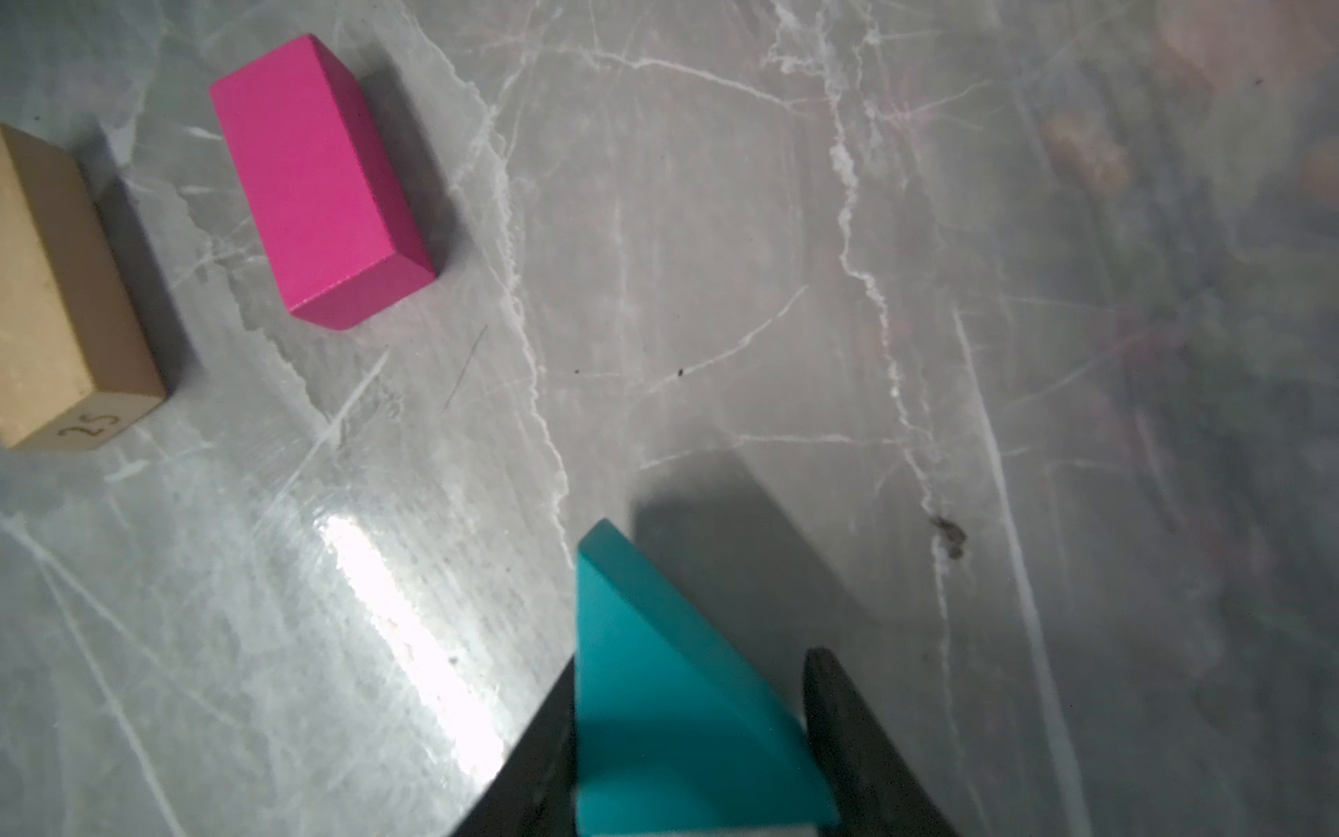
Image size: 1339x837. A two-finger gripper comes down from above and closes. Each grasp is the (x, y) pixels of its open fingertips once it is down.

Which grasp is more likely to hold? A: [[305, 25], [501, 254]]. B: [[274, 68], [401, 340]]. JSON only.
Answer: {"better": "B", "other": "slips"}

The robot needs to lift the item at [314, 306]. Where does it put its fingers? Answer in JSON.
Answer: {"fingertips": [[250, 244], [429, 147]]}

